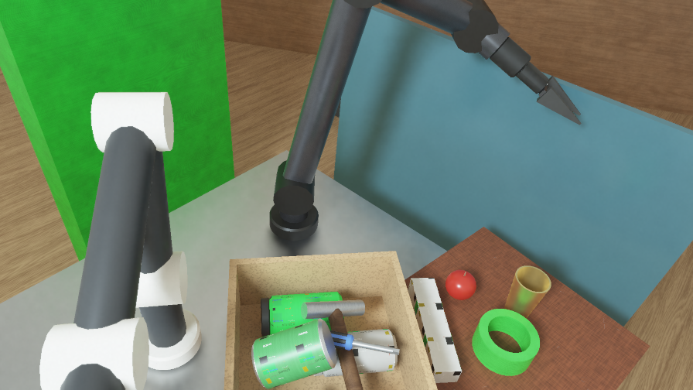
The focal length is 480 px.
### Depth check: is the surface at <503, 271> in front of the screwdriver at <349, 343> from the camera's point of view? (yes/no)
no

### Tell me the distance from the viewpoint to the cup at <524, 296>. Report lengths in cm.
88.7

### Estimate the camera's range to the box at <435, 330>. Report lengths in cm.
86.8

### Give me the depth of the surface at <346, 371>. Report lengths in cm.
74.9

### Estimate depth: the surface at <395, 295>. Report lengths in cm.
85.7

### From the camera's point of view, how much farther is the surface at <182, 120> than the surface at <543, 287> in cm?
77.8

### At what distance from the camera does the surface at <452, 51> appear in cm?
109.9

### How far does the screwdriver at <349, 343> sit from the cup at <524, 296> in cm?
35.2

